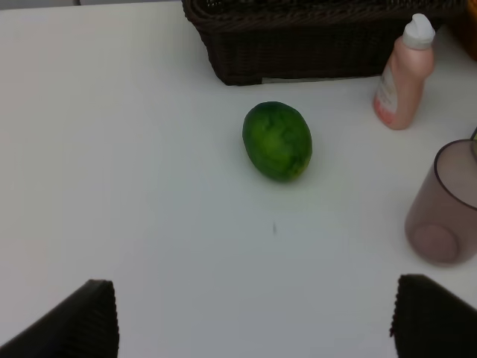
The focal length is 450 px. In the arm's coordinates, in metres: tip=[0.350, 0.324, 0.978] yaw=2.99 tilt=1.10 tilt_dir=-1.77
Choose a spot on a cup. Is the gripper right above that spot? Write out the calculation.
Cup: at (446, 204)
Where the gripper would land: below the picture
Error right in the picture ~ 0.160 m
Error up in the picture ~ 0.144 m
Picture right, in the arm's axes = (cos(yaw), sin(yaw)) = (cos(2.99), sin(2.99)) = (-0.989, 0.151)
Picture up, in the arm's axes = (-sin(yaw), cos(yaw)) = (-0.151, -0.989)
Move = error right * picture right + error up * picture up = 0.160 * (-0.989, 0.151) + 0.144 * (-0.151, -0.989) = (-0.180, -0.118) m
New position = tip + move = (0.350, 0.324) + (-0.180, -0.118) = (0.170, 0.206) m
Length of the move = sqrt((-0.180)**2 + (-0.118)**2) = 0.215 m
Lined up (within 0.02 m)? 0.215 >= 0.02, so no
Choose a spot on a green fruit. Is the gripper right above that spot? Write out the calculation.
Green fruit: at (276, 142)
Where the gripper would land: below the picture
Error right in the picture ~ 0.047 m
Error up in the picture ~ 0.242 m
Picture right, in the arm's axes = (cos(yaw), sin(yaw)) = (cos(2.99), sin(2.99)) = (-0.989, 0.151)
Picture up, in the arm's axes = (-sin(yaw), cos(yaw)) = (-0.151, -0.989)
Move = error right * picture right + error up * picture up = 0.047 * (-0.989, 0.151) + 0.242 * (-0.151, -0.989) = (-0.083, -0.232) m
New position = tip + move = (0.350, 0.324) + (-0.083, -0.232) = (0.267, 0.092) m
Length of the move = sqrt((-0.083)**2 + (-0.232)**2) = 0.246 m
Lined up (within 0.02 m)? 0.246 >= 0.02, so no
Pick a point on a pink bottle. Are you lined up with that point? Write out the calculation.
Pink bottle: at (404, 79)
Where the gripper would land: below the picture
Error right in the picture ~ 0.169 m
Error up in the picture ~ 0.301 m
Picture right, in the arm's axes = (cos(yaw), sin(yaw)) = (cos(2.99), sin(2.99)) = (-0.989, 0.151)
Picture up, in the arm's axes = (-sin(yaw), cos(yaw)) = (-0.151, -0.989)
Move = error right * picture right + error up * picture up = 0.169 * (-0.989, 0.151) + 0.301 * (-0.151, -0.989) = (-0.213, -0.272) m
New position = tip + move = (0.350, 0.324) + (-0.213, -0.272) = (0.137, 0.052) m
Length of the move = sqrt((-0.213)**2 + (-0.272)**2) = 0.345 m
Lined up (within 0.02 m)? 0.345 >= 0.02, so no
